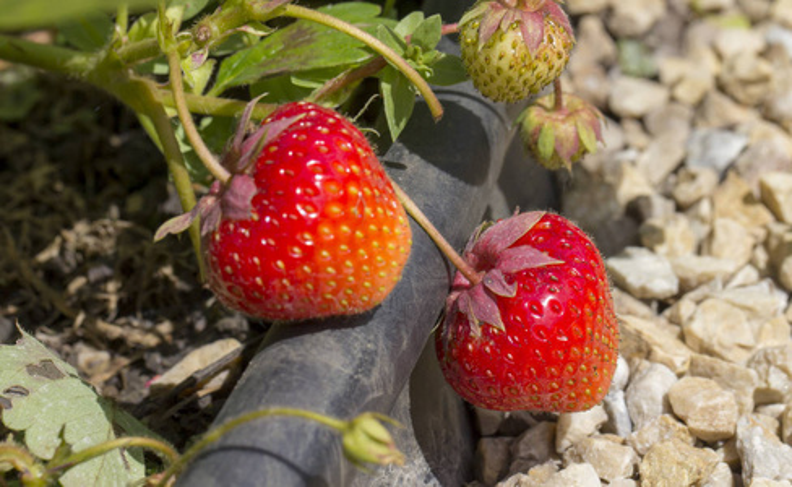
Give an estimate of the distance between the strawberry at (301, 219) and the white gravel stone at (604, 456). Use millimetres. Roughly 81mm.
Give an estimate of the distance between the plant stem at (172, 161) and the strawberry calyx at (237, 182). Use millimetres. Roughly 49mm.
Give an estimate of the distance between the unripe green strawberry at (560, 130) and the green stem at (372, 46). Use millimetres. Roughly 43mm.
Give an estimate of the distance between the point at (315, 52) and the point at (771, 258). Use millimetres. Roughly 119mm.
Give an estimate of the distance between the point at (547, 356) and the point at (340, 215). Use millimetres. Roughly 46mm.
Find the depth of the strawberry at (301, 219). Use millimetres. Roughly 218mm.
